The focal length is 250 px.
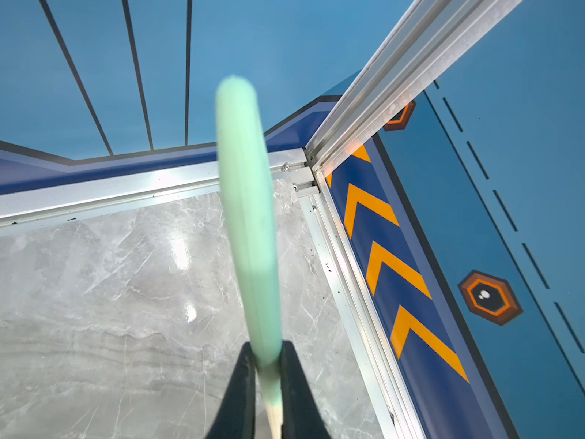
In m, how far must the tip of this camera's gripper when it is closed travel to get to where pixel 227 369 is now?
0.17

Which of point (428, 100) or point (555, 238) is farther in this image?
point (428, 100)

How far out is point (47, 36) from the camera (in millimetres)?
122

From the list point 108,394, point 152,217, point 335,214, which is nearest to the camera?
point 108,394

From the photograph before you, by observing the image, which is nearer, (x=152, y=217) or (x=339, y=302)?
(x=152, y=217)

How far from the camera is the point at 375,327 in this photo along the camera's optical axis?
13.83 inches

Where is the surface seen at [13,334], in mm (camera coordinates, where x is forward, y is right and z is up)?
(175, -221, -85)

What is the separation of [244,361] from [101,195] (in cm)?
24.9

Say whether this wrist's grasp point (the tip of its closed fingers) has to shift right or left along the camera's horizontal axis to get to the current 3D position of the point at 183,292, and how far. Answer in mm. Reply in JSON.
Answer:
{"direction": "left", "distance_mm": 99}

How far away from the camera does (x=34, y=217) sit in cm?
20.3

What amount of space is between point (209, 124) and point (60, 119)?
4.77 inches

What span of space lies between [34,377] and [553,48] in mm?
434

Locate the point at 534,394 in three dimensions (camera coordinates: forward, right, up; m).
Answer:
(0.235, 0.205, -0.139)

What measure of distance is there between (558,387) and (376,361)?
0.496 ft

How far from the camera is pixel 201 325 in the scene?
232mm

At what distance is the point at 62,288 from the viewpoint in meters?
0.20

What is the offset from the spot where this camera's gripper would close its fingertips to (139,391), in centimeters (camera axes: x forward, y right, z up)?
(10.3, -12.1, -8.7)

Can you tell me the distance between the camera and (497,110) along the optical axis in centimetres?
21.2

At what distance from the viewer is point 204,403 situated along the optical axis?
0.22 meters

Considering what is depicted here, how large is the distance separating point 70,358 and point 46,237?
0.10m

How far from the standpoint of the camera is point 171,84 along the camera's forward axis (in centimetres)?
18.3

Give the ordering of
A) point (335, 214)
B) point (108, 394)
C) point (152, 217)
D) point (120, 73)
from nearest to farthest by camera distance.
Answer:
point (120, 73) < point (108, 394) < point (152, 217) < point (335, 214)

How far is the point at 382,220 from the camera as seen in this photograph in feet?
1.08

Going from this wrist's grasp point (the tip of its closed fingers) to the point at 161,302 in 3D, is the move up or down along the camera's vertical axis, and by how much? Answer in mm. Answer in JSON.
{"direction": "down", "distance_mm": 24}

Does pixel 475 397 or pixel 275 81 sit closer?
pixel 275 81

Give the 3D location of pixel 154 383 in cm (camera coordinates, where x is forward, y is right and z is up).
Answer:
(20.5, -12.0, -13.2)

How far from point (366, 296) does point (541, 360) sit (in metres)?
0.17
